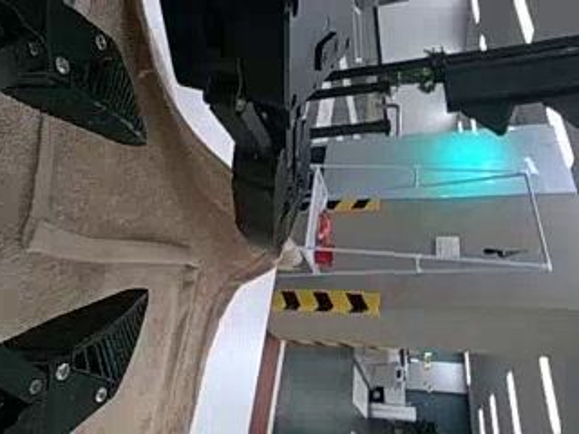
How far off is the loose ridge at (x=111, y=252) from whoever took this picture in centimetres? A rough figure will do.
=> Around 25 cm.
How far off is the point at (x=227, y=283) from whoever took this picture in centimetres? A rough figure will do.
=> Around 34 cm.
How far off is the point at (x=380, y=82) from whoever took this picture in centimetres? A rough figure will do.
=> Around 227 cm.
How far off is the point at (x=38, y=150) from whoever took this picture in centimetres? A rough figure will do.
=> Around 21 cm.
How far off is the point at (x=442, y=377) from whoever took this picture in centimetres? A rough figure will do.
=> Around 1149 cm.
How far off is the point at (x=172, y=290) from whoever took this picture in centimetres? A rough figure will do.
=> Around 31 cm.
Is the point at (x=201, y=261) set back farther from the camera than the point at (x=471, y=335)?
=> No.
